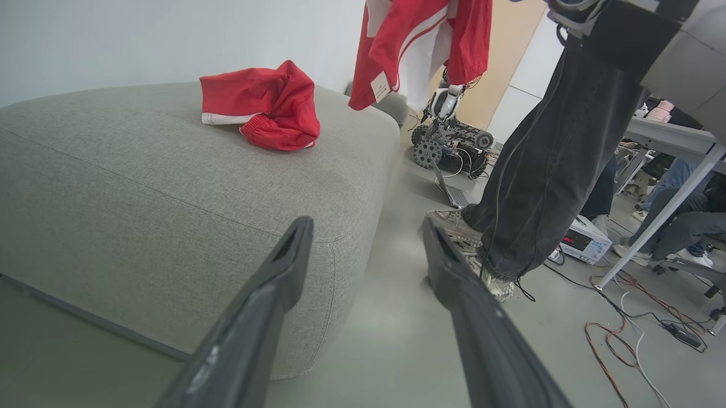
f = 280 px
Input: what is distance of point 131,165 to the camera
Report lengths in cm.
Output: 30.5 cm
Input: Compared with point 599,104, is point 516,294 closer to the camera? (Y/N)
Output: N
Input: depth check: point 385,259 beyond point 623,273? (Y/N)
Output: N
